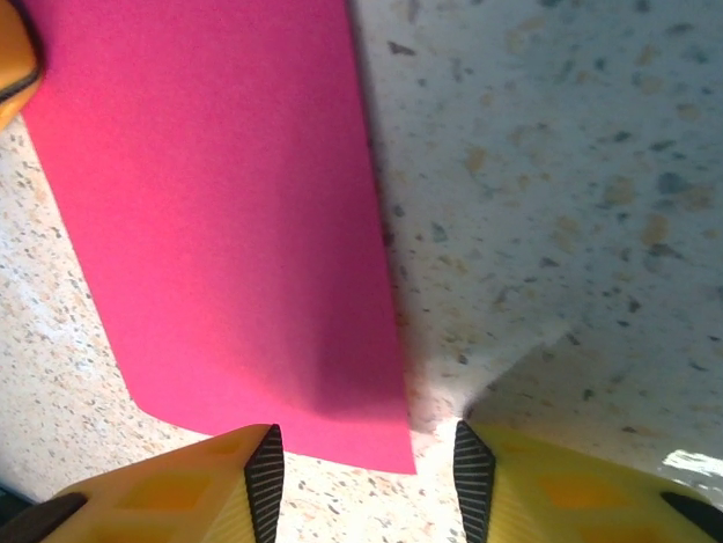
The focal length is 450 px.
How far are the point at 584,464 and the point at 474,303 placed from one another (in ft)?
0.100

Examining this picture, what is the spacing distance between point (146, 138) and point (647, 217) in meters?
0.096

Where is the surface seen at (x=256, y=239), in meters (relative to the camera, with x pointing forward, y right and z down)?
(0.096, -0.022, -0.007)

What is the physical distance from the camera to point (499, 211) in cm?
7.0

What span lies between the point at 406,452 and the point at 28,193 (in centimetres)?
12.8

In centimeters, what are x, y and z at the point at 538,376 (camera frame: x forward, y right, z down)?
(8.0, 3.1, 1.9)

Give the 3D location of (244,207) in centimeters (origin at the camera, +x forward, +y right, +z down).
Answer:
(9.4, -2.4, -1.3)

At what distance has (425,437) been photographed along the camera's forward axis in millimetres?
100

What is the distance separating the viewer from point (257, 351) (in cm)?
11.3

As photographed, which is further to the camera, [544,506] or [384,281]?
[384,281]

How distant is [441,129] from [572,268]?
2.9cm

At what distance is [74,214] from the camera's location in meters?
0.124

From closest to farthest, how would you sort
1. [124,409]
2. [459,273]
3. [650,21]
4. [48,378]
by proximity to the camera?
[650,21] → [459,273] → [124,409] → [48,378]

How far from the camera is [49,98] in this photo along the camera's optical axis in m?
0.107

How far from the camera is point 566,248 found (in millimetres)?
68

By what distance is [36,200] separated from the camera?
0.130 m

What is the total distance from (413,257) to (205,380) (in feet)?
0.268

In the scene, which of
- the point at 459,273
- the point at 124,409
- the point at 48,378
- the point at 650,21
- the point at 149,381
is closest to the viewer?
the point at 650,21

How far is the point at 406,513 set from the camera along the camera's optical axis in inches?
4.57

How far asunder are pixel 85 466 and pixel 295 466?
0.154m

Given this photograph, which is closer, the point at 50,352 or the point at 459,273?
the point at 459,273

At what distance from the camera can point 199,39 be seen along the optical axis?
0.081 m
